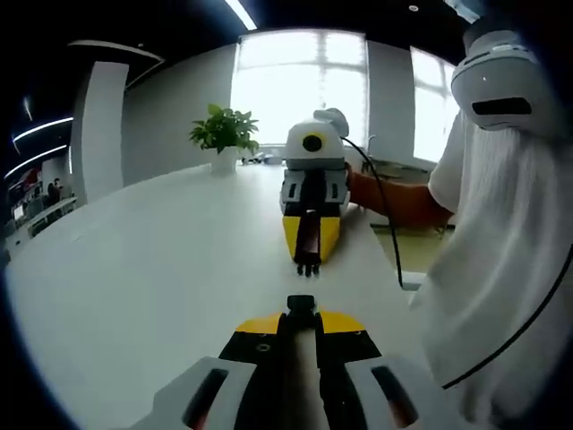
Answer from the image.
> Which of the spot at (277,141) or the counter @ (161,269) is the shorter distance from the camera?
The counter @ (161,269)
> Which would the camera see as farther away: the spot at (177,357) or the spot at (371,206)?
The spot at (371,206)
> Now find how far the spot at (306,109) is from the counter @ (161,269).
2.400 meters
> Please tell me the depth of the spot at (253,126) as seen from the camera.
0.925 meters
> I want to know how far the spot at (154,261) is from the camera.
0.175 meters
